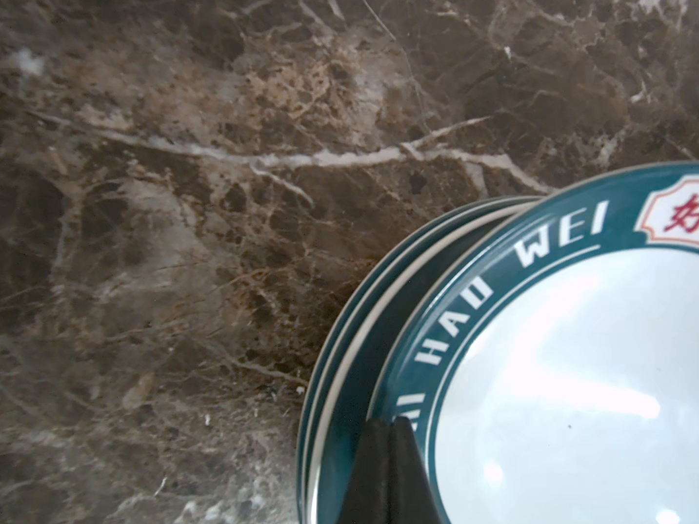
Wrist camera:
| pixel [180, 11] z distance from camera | 12.6 centimetres |
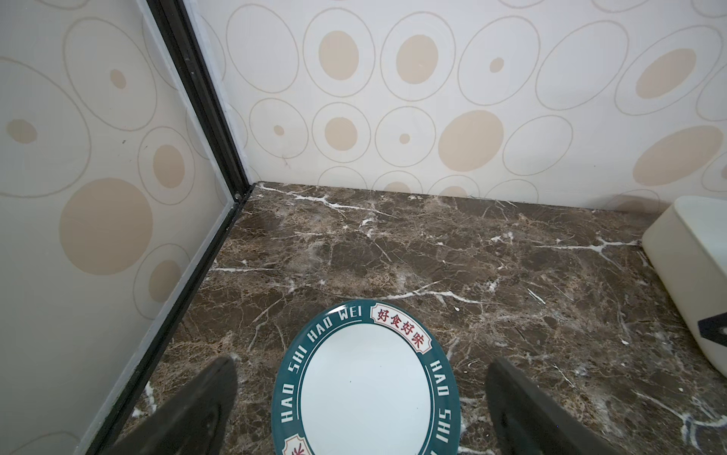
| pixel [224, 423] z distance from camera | 8.7 centimetres |
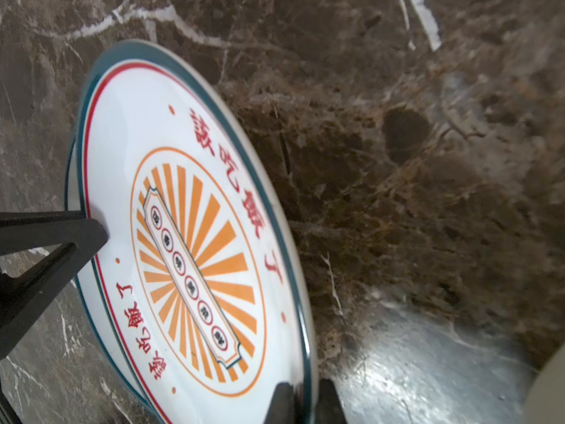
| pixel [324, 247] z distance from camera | 12.3 centimetres |
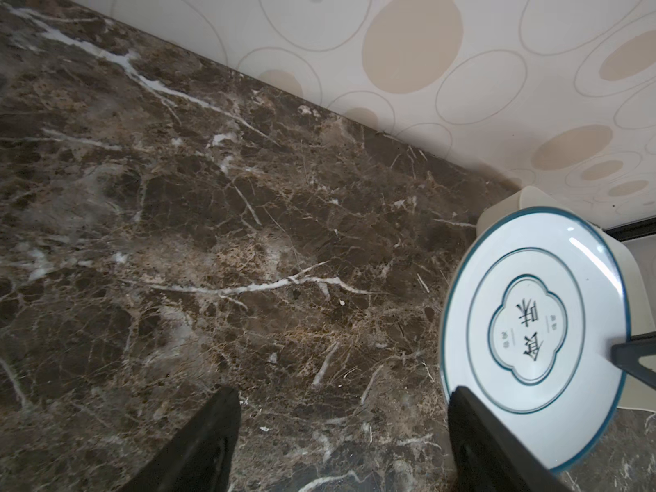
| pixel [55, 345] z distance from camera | 18.9 centimetres |
